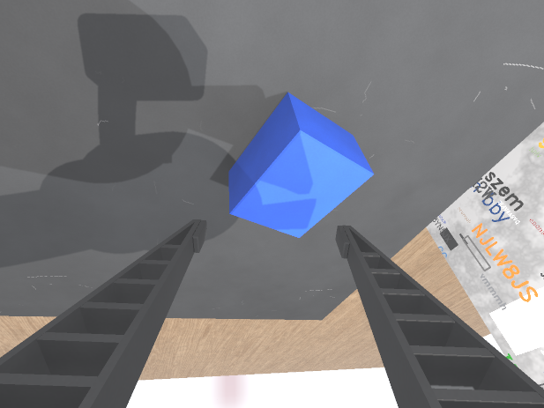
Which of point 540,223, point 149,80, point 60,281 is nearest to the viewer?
point 149,80

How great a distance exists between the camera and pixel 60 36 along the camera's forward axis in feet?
0.399

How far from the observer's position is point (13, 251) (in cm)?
22.1

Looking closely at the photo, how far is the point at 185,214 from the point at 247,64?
0.388ft

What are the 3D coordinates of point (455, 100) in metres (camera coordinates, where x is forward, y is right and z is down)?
(0.166, 0.109, -0.061)

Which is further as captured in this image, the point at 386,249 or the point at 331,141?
the point at 386,249

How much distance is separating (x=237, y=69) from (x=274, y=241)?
150 millimetres

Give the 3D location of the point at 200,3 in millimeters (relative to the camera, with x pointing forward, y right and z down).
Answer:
(118, -30, -84)

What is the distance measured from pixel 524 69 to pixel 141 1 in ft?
0.651

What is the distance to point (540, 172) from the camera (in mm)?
479

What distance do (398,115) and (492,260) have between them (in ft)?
1.711

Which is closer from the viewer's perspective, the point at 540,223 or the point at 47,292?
the point at 47,292

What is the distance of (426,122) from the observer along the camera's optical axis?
17.5 cm

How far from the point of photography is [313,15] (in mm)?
126

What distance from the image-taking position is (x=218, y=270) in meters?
0.276

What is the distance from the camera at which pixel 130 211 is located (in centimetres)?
20.3

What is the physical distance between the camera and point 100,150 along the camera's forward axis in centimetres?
16.4
